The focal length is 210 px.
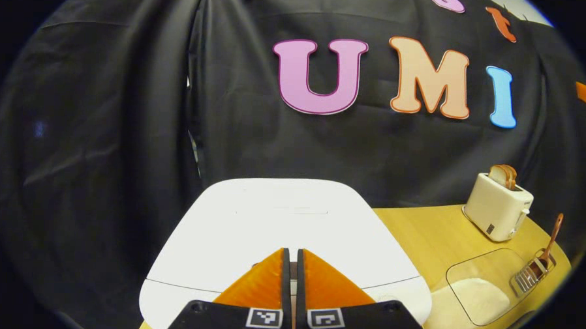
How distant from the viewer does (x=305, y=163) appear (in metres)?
0.627

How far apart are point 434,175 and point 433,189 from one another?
0.191ft

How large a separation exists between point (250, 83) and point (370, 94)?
14.06 inches

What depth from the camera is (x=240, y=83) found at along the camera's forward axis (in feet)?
1.917

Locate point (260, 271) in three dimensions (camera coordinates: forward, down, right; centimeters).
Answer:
(11.0, 7.4, -2.0)

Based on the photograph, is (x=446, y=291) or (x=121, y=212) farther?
(x=121, y=212)

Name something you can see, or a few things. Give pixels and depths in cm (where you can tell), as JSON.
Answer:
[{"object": "wooden spoon", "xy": [553, 235]}, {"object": "wooden table", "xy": [425, 240], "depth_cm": 42.3}, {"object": "white rice cooker", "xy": [281, 228]}, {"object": "cream toaster", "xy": [496, 204]}, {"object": "metal chopstick holder", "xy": [527, 277]}]

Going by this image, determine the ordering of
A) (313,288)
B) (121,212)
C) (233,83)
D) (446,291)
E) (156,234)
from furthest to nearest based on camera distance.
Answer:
(233,83) > (156,234) > (121,212) > (446,291) > (313,288)

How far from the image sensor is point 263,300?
8.0cm

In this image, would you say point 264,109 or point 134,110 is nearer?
point 134,110

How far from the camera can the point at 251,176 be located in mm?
648

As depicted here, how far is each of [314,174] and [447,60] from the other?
656mm

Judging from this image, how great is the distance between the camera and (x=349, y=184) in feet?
2.123

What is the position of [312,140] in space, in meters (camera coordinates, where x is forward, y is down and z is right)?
(0.600, -0.080, 0.058)

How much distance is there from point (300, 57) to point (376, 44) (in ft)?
0.797

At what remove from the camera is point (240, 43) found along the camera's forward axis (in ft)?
1.849

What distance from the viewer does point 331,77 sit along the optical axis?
549 mm

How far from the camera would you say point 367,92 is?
545mm
